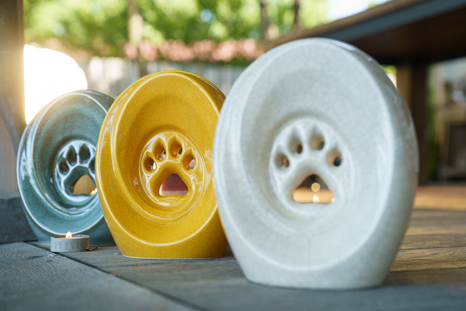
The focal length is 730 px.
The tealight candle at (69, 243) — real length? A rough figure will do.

4 centimeters

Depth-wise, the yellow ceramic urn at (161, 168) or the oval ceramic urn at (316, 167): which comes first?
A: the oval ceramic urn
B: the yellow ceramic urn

A

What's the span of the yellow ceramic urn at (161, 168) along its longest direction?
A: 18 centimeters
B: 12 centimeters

A

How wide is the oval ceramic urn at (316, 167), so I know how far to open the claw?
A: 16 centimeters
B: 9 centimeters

A

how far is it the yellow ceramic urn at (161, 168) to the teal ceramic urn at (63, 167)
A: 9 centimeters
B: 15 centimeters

B

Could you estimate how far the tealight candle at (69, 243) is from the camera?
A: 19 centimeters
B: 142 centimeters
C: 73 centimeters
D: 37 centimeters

C

